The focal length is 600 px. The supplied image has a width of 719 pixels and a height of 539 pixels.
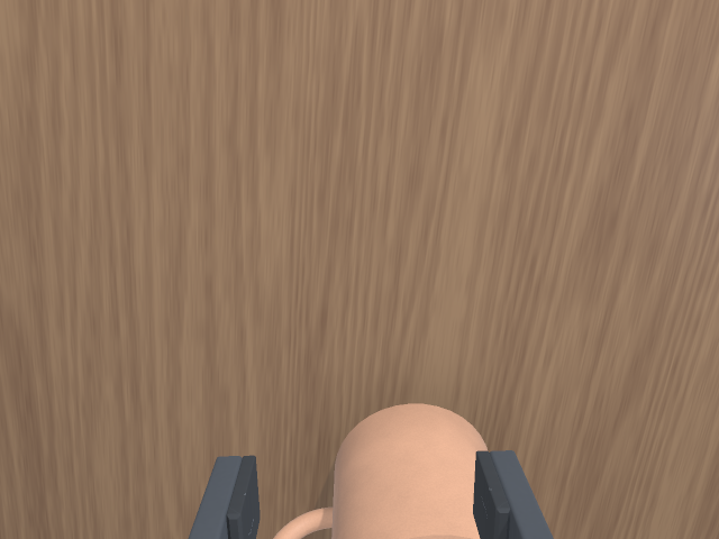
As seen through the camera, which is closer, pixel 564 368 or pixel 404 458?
pixel 404 458

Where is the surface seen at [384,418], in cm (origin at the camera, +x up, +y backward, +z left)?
(-7.6, -30.8, -1.3)

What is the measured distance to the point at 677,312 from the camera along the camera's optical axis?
30.1cm

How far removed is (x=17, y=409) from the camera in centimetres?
31.3

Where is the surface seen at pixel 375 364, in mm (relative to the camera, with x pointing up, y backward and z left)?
(-49, -308, -8)

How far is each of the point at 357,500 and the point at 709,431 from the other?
19.8cm

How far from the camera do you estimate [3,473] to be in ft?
1.07

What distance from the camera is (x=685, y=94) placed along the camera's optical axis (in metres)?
0.27

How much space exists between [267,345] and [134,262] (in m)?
0.08

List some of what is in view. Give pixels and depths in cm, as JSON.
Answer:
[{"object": "mug", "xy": [401, 478], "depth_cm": 26.0}]

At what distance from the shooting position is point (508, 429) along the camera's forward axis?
1.053 ft

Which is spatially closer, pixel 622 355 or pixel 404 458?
pixel 404 458

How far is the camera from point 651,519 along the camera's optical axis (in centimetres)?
34.1

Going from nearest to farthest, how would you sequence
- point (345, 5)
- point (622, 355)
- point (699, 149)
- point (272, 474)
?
point (345, 5), point (699, 149), point (622, 355), point (272, 474)

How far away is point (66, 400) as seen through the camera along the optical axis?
1.023 feet

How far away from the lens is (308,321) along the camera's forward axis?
300mm

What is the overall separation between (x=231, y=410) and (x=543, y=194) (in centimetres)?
19.0

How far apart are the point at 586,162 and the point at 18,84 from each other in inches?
10.06
